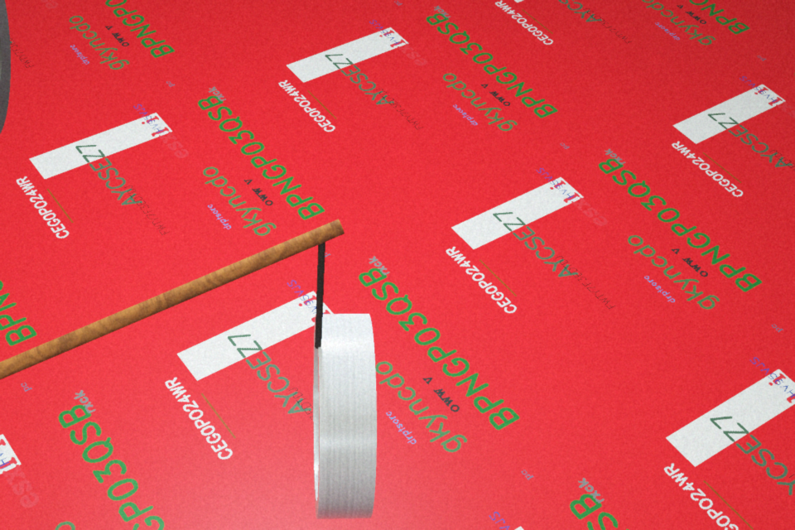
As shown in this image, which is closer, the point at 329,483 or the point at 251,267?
the point at 251,267

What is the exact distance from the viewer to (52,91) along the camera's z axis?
1094mm

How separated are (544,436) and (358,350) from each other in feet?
1.140

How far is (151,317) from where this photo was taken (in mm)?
924

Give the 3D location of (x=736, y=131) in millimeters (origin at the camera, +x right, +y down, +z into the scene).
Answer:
(293, -116, 1118)

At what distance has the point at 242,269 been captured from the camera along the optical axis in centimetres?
50.3

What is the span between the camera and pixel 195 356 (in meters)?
0.902

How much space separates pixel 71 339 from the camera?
49.6 cm

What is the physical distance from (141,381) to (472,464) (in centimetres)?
23.3

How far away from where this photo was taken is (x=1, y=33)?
1.766 feet

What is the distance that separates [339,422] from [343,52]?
66.9cm

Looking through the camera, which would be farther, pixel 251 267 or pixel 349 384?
pixel 349 384

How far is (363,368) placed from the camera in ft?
1.805

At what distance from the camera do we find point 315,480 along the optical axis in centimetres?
60.7

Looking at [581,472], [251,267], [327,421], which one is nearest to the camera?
[251,267]

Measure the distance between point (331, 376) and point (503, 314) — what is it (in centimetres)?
41.6

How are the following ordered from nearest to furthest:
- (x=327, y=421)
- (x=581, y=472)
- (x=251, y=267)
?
(x=251, y=267)
(x=327, y=421)
(x=581, y=472)

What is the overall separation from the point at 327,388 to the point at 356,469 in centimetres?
3.7

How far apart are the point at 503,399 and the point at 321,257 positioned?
403 millimetres

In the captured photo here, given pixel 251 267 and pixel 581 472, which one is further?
pixel 581 472

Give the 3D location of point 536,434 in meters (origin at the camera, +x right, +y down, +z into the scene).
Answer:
(0.094, 0.114, 0.874)

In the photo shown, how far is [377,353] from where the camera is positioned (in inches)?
36.03

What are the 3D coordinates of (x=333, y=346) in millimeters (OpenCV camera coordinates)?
(-28, 35, 556)
